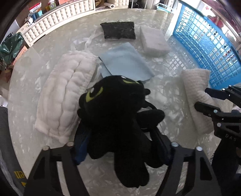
So is pixel (70, 50) further from the camera than 0.082m, would you say? Answer yes or no.
yes
Which of pixel (73, 95) and pixel (93, 45) is the camera farther from? Tell me briefly.
pixel (93, 45)
What is the distance between the camera and pixel (131, 57) in m? Tell me briefly.
Roughly 0.132m.
Estimate depth: pixel (145, 40). (Unit: m) Tell me briefly.
Depth: 0.141m.
